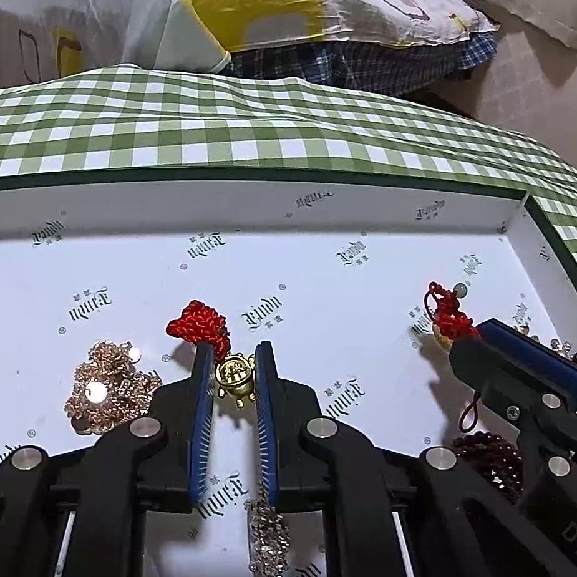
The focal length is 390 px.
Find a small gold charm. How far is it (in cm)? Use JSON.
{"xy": [234, 379], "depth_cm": 13.0}
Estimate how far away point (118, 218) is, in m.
0.171
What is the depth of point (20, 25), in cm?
51.7
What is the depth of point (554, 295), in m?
0.170
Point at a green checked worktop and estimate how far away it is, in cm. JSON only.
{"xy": [173, 125], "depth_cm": 23.0}
